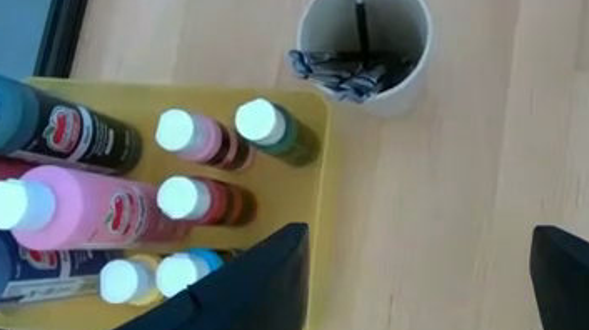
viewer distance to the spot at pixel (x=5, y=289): 0.35 m
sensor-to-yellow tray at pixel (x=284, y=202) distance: 0.44 m
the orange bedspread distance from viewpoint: No orange bedspread in view
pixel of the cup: (x=402, y=10)
